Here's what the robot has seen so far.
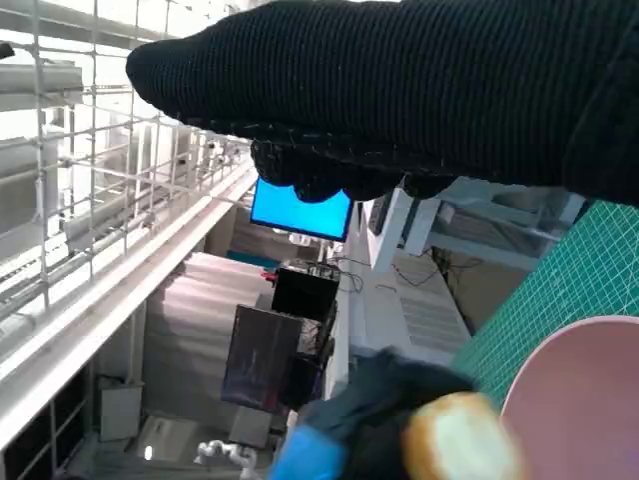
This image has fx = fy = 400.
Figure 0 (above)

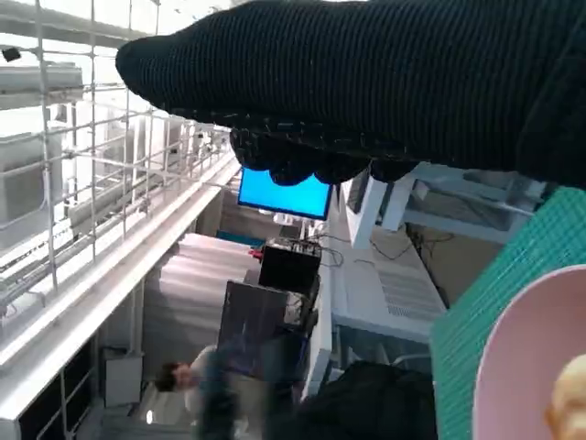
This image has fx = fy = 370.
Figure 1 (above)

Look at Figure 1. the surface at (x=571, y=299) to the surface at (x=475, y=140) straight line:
20.7 centimeters.
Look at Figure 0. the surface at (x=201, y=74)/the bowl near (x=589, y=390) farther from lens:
The bowl near (x=589, y=390).
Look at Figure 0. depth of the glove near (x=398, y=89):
6.3 centimeters.
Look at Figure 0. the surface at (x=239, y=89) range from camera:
7.1 centimeters.
